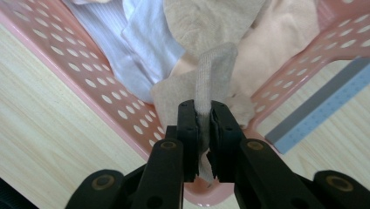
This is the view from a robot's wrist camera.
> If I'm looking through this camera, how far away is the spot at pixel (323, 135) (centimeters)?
20.5 centimeters
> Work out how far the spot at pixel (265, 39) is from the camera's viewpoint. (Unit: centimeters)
18.4 centimeters
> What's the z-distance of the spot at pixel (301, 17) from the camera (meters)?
0.172 meters
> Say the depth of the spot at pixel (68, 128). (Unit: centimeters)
20.7 centimeters
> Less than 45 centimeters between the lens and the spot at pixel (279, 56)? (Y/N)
Y
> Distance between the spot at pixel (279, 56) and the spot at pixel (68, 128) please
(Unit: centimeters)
23.4 centimeters
